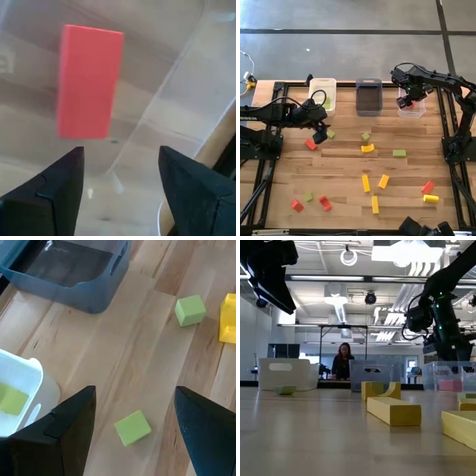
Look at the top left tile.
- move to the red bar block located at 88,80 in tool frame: Left: 1.9 centimetres / up: 3.5 centimetres / forward: 1.7 centimetres.
